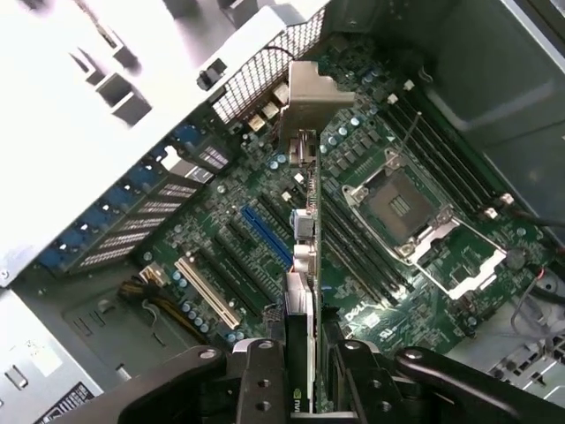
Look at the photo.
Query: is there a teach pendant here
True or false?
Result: false
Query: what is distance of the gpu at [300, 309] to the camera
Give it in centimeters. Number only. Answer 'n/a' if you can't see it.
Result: 14.2
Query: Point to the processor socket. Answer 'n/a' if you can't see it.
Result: [397, 208]
